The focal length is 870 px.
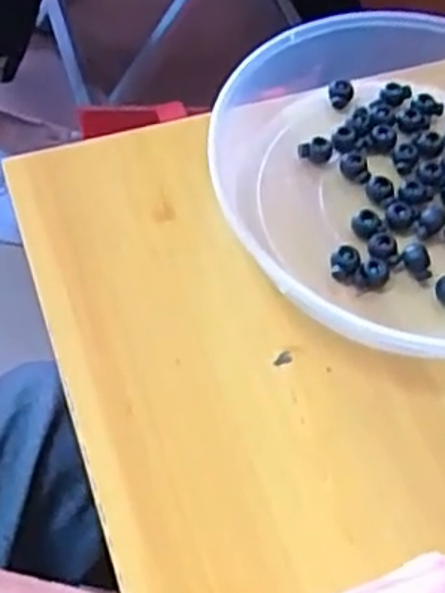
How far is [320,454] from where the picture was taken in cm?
42.0

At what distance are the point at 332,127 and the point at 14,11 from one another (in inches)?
23.51

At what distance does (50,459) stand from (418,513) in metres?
0.255

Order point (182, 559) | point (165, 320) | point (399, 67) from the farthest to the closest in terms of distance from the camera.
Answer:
point (399, 67), point (165, 320), point (182, 559)

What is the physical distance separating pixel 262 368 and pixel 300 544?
0.273ft

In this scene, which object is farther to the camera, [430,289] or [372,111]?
[372,111]

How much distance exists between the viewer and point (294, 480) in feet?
1.361

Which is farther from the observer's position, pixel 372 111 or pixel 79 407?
pixel 372 111

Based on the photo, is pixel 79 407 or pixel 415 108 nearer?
pixel 79 407

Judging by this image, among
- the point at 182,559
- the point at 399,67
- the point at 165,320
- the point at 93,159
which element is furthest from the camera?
the point at 399,67

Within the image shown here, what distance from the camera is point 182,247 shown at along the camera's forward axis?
1.537ft

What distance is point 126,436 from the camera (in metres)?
0.420

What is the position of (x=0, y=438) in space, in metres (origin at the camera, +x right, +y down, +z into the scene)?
(-0.143, 0.090, 0.575)

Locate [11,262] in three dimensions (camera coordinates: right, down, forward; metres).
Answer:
(-0.263, -0.044, 1.086)

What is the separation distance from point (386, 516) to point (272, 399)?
74 mm

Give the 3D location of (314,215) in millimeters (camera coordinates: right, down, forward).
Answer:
(51, -45, 480)

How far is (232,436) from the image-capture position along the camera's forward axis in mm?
422

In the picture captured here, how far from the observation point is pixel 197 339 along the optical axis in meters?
0.442

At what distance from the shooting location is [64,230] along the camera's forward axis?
0.474 meters

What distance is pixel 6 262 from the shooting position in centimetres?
108.7

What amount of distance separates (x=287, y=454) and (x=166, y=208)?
0.488ft

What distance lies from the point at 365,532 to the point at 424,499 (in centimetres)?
3.2

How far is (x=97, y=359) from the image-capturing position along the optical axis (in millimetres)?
436
